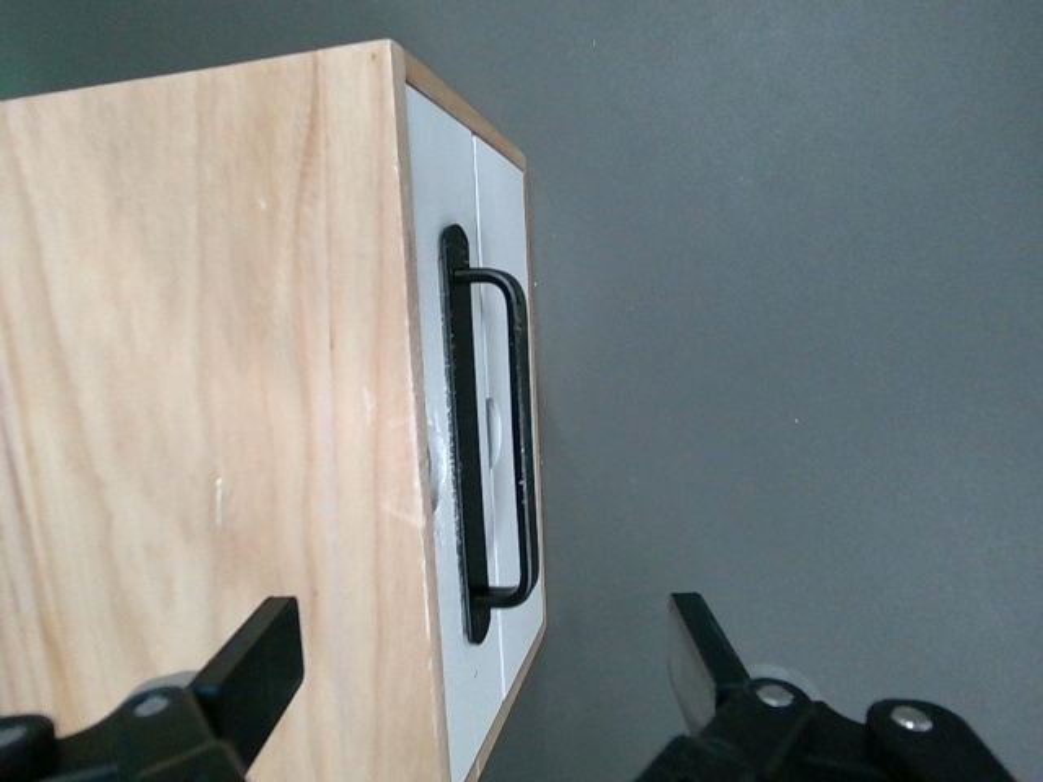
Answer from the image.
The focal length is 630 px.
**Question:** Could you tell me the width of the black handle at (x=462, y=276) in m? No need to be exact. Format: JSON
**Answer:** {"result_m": 0.04}

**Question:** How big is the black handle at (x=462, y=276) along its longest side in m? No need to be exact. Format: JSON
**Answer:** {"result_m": 0.17}

